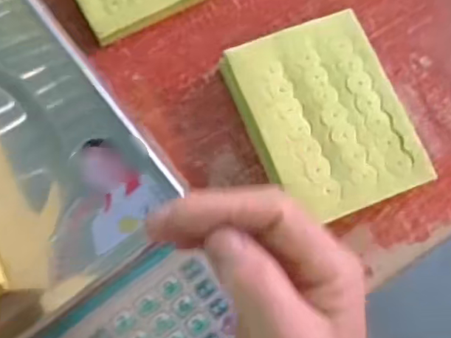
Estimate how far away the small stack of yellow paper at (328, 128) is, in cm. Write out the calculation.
Edges: (285, 28), (367, 207)
True size ≈ 16.2 cm
Size in pixels = √((367 − 285)² + (207 − 28)²) = 197 px
Focal length ≈ 550 px
Distance = focal length × true size ÷ size in pixels = 550 × 16.2 ÷ 197 = 45.2 cm
